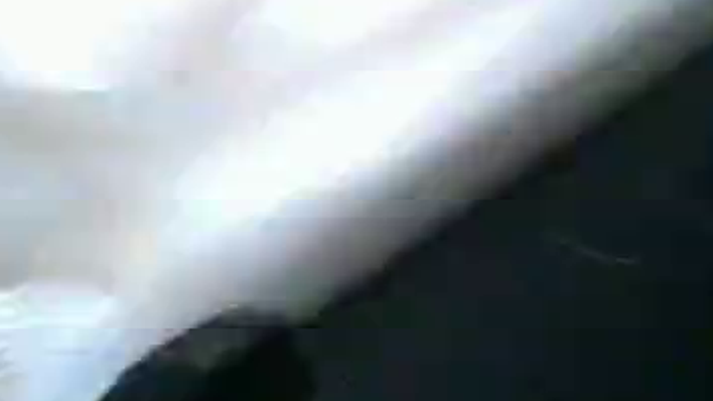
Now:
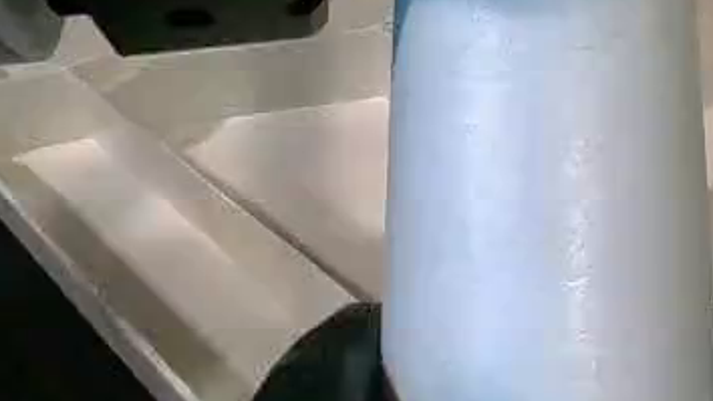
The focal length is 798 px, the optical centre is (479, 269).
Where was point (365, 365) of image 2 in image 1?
on the gripper
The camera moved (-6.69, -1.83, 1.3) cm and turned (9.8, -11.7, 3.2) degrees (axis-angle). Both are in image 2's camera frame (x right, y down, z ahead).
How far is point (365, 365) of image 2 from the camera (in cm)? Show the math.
In image 1: it moves with the camera, so can't triangulate
Estimated depth ≈ 9.0 cm
